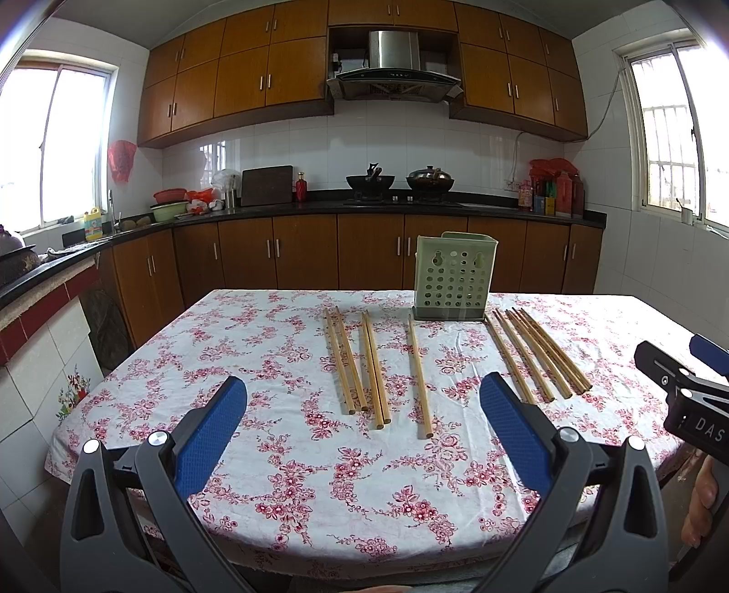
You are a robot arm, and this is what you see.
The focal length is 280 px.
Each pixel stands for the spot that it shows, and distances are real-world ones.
est. distance the spot at column 367, row 180 to the spot at column 546, row 187: 1.48 meters
the spot at column 367, row 180 range from camera: 1.60 meters
true distance the spot at column 200, row 216 to the spot at column 489, row 382: 2.02 meters
depth to the spot at column 200, row 216: 1.64 meters
closest between the spot at column 377, row 216 and the spot at column 405, row 171: The spot at column 377, row 216
the spot at column 489, row 382 depth: 0.10 meters
range to the spot at column 593, row 250: 1.54 meters
line length the spot at column 405, row 171 to the spot at column 593, row 250: 1.56 meters
